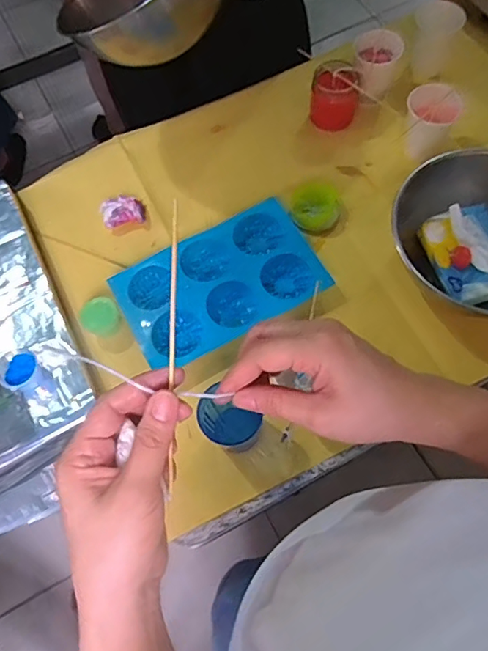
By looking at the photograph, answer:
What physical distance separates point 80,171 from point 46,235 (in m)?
0.12

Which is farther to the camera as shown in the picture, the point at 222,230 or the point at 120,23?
the point at 222,230

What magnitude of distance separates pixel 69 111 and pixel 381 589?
1770 millimetres

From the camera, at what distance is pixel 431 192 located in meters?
0.72

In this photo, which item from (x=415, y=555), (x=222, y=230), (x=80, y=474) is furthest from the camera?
(x=222, y=230)

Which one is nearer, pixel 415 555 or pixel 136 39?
pixel 415 555

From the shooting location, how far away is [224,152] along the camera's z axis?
2.669ft

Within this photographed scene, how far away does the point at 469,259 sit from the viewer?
0.65m

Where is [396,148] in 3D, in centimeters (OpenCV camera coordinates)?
(23.0, -26.8, 78.1)

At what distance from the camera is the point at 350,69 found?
743mm

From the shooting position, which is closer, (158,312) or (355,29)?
(158,312)

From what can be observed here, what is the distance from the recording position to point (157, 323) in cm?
67.6

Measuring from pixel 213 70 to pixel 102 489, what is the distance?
0.80 metres

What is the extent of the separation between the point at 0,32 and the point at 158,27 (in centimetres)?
157.0

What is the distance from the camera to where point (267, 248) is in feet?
2.38

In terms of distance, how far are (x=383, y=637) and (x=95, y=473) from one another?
169 millimetres

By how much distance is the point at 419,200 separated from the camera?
0.73 m

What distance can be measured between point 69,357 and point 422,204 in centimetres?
52.1

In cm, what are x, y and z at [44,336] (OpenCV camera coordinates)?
(-25.3, 1.4, 65.4)

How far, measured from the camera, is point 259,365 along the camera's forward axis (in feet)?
1.06

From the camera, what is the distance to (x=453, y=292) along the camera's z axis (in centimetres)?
64.6

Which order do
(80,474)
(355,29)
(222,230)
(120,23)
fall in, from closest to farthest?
1. (80,474)
2. (120,23)
3. (222,230)
4. (355,29)

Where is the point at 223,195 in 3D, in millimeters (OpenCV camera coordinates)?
(-32, -199, 791)
